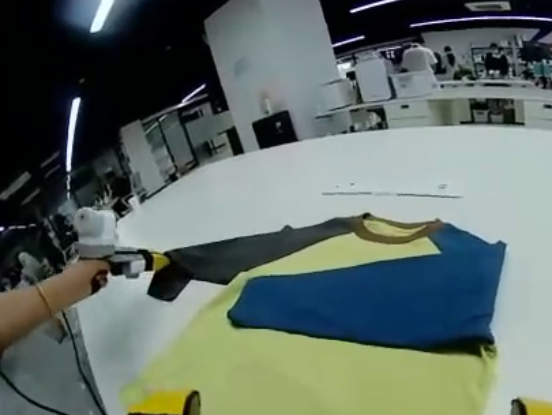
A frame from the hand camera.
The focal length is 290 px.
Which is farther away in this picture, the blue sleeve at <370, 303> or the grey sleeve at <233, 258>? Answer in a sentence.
In terms of distance to the camera, between the blue sleeve at <370, 303> and the grey sleeve at <233, 258> the larger belongs to the grey sleeve.

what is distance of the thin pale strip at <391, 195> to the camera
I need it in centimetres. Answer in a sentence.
Measured from the camera, the thin pale strip at <391, 195> is 49.7 cm away.

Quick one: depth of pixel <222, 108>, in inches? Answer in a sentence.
In this image, the depth of pixel <222, 108> is roughly 137.8 in.

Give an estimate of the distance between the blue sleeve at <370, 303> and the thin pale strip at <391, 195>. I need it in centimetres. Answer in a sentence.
In the real scene, the blue sleeve at <370, 303> and the thin pale strip at <391, 195> are separated by 28.2 cm, point to point.

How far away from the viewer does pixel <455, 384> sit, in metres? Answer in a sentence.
The estimated depth of pixel <455, 384> from the camera is 0.153 m.

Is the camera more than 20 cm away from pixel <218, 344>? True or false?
True

